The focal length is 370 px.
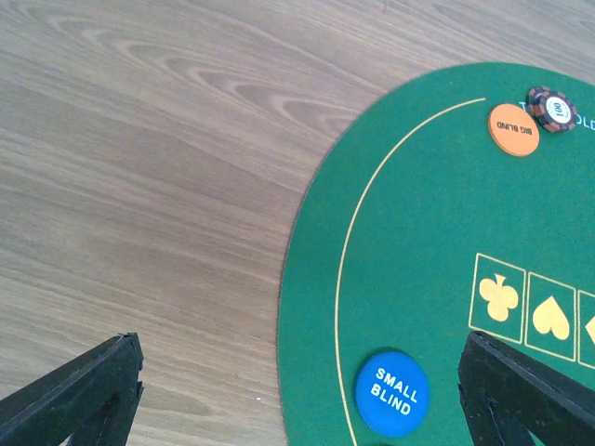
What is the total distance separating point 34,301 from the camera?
7.75 inches

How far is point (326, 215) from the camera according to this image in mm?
248

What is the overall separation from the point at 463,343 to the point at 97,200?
0.253 meters

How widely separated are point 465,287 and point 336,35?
22.3 centimetres

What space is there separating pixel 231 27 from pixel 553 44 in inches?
12.58

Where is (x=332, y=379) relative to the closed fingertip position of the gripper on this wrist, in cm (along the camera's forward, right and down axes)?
(12.3, 2.1, 5.7)

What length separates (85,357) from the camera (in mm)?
75

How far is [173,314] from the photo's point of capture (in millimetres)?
211

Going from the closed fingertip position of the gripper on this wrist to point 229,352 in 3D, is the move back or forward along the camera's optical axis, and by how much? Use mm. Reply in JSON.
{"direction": "forward", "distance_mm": 116}

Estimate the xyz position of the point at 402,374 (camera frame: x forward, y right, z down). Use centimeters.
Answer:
(22.4, 6.5, 9.1)

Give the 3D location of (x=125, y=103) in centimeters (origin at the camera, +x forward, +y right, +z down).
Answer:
(24.1, -11.4, -8.2)

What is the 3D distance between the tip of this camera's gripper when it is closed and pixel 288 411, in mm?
133

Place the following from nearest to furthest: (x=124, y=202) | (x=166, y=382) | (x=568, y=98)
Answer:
1. (x=166, y=382)
2. (x=124, y=202)
3. (x=568, y=98)

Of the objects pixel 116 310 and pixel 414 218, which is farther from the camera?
pixel 414 218

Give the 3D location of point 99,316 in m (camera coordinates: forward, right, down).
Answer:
(0.202, -0.110, 0.050)

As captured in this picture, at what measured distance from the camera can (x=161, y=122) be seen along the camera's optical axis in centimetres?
24.3

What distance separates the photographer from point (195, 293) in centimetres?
21.7

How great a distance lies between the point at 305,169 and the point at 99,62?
157 mm

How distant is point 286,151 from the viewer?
25.8cm

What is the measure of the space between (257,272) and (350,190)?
0.089 metres

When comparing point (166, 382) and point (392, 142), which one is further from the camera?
point (392, 142)

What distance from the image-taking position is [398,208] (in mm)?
262

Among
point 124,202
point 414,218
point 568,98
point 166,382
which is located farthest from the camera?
point 568,98

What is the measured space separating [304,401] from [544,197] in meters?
0.251

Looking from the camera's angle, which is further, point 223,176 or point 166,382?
point 223,176

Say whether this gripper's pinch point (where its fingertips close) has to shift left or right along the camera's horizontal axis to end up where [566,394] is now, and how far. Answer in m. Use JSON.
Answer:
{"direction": "right", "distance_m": 0.048}

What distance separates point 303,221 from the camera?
9.57 inches
